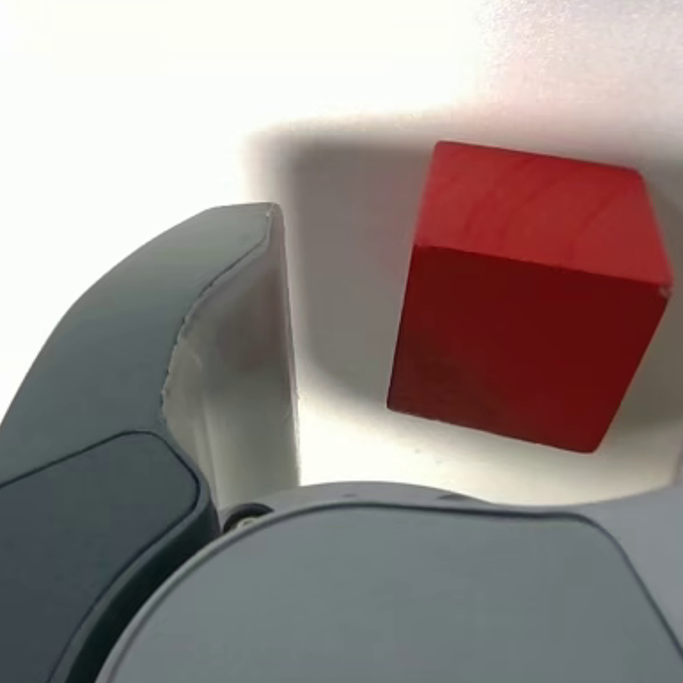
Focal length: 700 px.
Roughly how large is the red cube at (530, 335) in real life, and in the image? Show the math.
Real size ≈ 5.3 cm
Edges: (513, 436), (560, 158)
Size in pixels = sqrt((560 - 513)^2 + (436 - 158)^2) = 282 px
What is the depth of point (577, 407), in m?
0.116
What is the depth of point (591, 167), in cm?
13.1
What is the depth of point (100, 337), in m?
0.088
